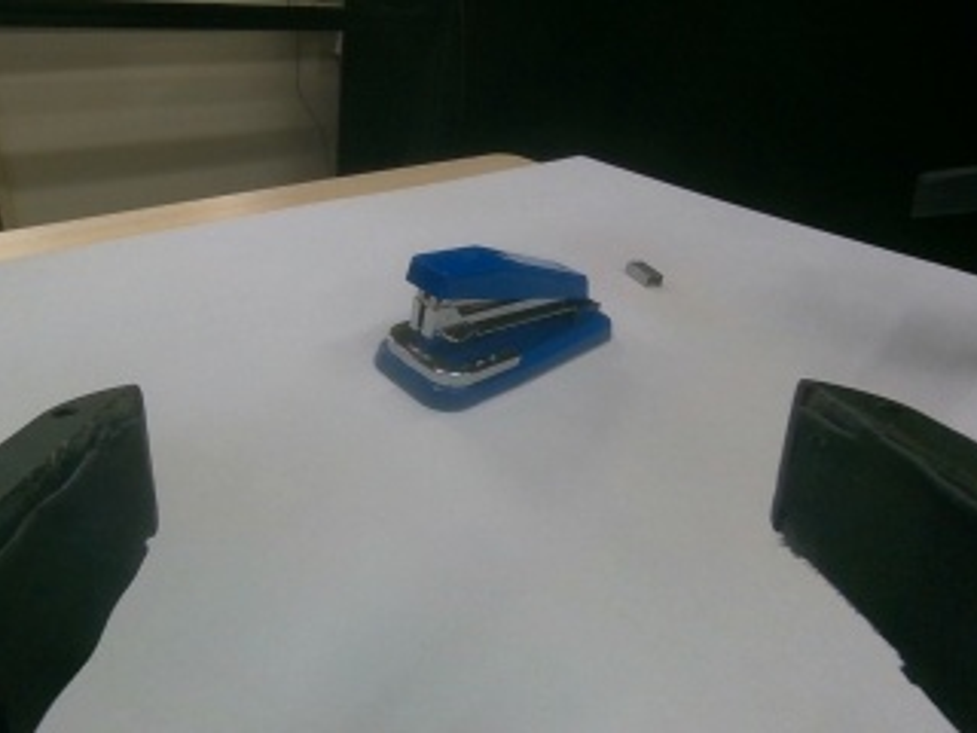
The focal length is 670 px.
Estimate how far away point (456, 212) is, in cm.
52.8
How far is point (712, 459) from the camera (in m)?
0.287
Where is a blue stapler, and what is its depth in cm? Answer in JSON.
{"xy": [508, 316], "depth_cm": 32.5}
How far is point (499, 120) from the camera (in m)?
1.354
